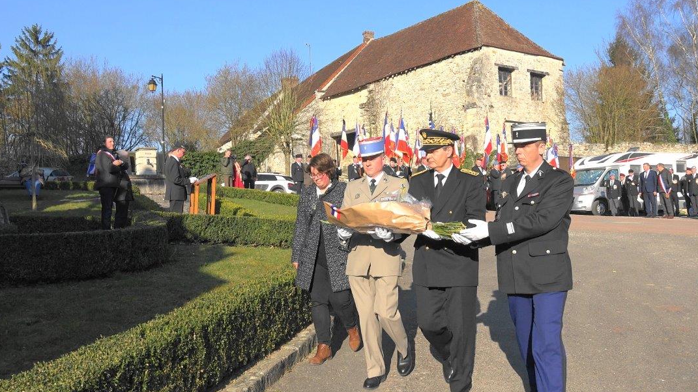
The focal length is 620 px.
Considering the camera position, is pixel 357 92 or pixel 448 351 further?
pixel 357 92

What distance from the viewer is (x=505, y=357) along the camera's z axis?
575 centimetres

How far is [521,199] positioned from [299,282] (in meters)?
2.31

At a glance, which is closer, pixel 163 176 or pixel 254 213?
pixel 254 213

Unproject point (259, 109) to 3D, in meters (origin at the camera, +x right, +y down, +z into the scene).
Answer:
(-6.62, -6.40, 45.55)

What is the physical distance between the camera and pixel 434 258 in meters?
4.71

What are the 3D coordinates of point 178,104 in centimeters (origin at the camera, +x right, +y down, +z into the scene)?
(-1655, -887, 5948)

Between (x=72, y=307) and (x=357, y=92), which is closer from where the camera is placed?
(x=72, y=307)

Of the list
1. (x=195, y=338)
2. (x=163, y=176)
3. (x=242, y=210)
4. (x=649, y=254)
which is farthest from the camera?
(x=163, y=176)

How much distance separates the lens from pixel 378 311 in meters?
5.16

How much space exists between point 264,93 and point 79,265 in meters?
39.0

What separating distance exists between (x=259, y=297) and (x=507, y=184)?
2407 mm

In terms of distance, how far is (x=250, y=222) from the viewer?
12.3 metres

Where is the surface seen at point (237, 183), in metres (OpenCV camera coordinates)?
(-4.72, -0.51, 26.05)

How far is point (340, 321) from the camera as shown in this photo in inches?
256

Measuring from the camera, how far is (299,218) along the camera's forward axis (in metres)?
5.90

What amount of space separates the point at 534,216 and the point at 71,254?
20.6 feet

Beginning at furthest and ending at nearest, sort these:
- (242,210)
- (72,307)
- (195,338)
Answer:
(242,210) > (72,307) > (195,338)

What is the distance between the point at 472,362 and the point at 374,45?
4704 cm

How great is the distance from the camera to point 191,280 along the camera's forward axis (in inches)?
328

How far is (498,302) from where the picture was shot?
26.1 feet

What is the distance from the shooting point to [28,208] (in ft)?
53.0

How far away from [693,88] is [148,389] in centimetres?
4617
